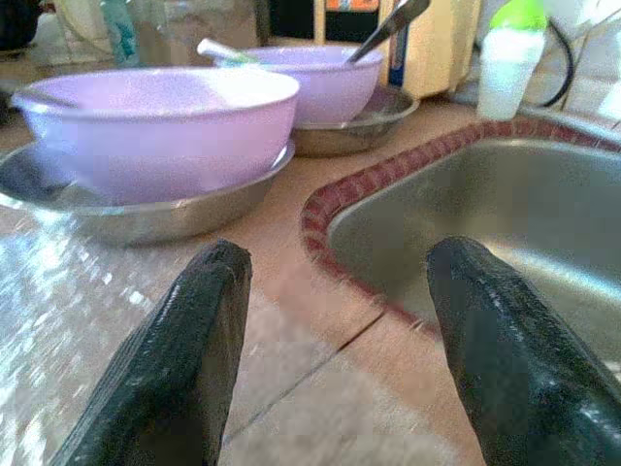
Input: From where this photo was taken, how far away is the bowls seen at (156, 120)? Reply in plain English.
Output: Maybe 162 mm.
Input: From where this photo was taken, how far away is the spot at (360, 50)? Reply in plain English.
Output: Maybe 286 mm.
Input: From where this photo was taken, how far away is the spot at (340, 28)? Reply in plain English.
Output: Maybe 418 mm.
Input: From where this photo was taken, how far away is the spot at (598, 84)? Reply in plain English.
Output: Maybe 413 mm.
